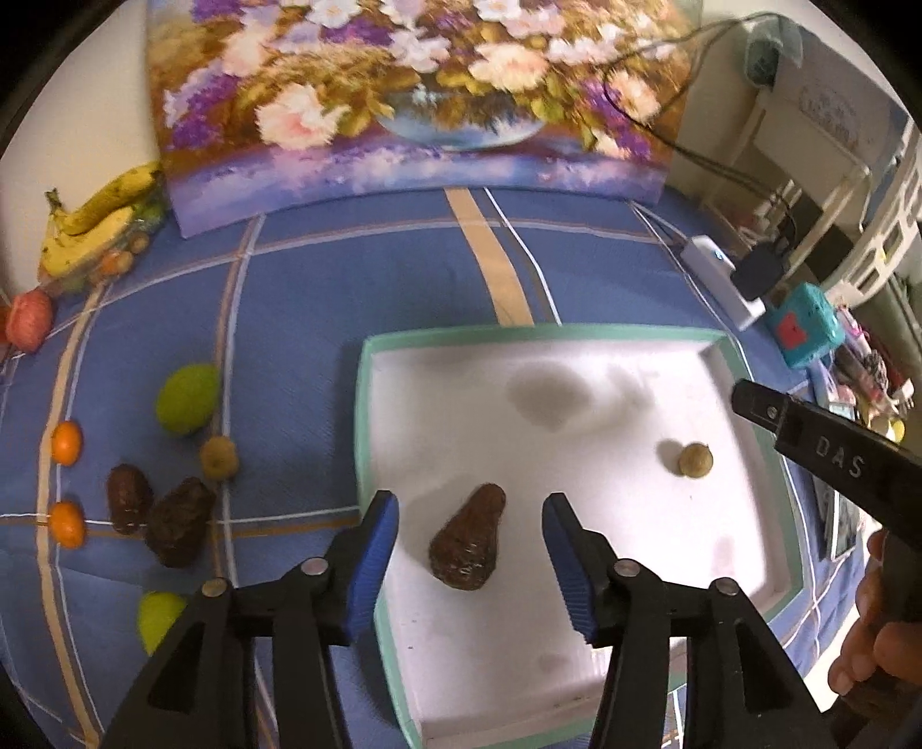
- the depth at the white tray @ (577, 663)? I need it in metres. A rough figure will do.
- I'd estimate 0.15 metres.
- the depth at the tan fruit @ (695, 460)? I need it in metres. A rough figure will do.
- I'd estimate 0.19 metres.
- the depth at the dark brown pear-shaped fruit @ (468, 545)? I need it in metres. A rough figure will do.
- I'd estimate 0.15 metres.
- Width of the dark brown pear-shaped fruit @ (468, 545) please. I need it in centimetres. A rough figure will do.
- Somewhere near 3 centimetres.
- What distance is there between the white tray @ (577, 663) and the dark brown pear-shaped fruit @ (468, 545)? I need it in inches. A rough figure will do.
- Just about 4 inches.
